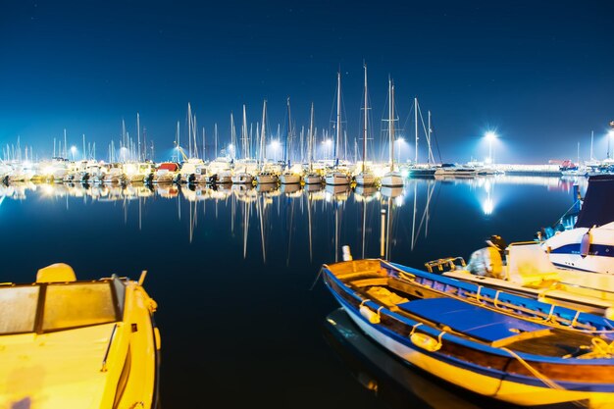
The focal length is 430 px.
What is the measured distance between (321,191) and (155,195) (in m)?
22.5

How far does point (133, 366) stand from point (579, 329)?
7.83 meters

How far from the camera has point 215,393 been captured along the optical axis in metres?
7.77

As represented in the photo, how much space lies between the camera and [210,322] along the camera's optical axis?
11.3m

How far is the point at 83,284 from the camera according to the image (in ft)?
21.4

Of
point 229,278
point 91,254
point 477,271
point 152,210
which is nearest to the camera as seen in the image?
point 477,271

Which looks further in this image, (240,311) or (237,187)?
(237,187)

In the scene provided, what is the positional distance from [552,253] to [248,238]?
50.5ft

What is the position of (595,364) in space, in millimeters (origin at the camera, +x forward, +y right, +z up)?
(6281, 4234, -2343)

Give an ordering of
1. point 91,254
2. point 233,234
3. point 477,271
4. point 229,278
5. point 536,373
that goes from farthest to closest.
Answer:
point 233,234 > point 91,254 > point 229,278 > point 477,271 > point 536,373

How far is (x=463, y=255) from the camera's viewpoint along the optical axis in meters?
20.3

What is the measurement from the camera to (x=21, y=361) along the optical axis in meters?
5.26

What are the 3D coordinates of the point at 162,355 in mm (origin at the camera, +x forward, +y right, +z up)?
(9211, -3109, -3246)

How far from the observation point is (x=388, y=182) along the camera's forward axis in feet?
219

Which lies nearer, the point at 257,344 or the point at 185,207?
the point at 257,344

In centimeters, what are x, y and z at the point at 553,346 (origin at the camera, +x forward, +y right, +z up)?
(750, 432, -249)

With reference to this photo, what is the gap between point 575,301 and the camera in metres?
9.64

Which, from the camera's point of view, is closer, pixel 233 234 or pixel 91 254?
pixel 91 254

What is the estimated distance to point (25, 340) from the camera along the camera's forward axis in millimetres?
5648

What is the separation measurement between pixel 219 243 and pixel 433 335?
17025 millimetres

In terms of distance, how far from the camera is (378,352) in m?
9.49

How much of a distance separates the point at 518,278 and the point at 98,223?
28.9 metres

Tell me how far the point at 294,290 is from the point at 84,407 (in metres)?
10.1
